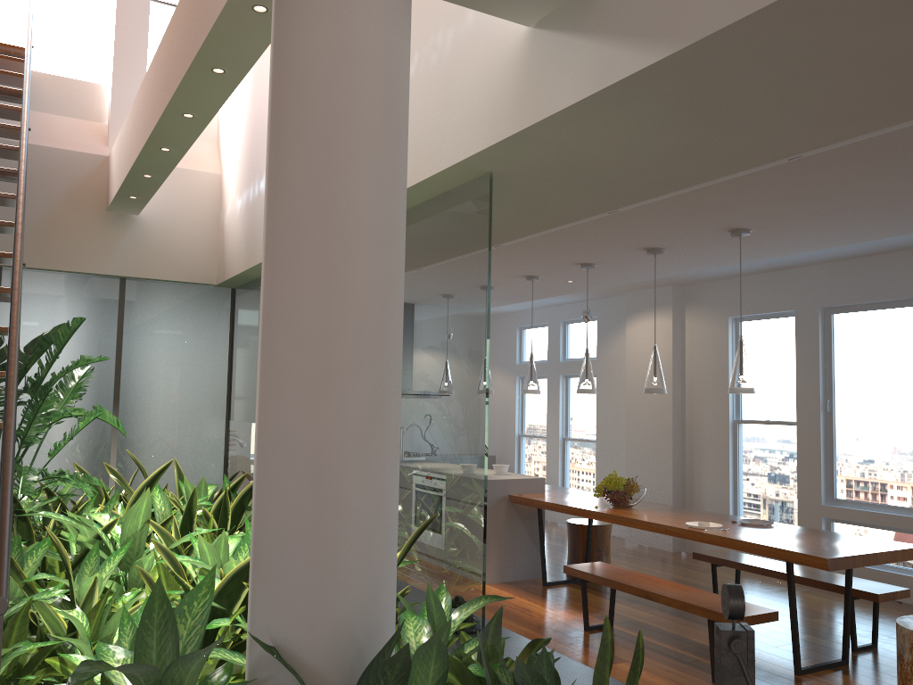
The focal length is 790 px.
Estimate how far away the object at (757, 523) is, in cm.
511.2
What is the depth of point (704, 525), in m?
4.934
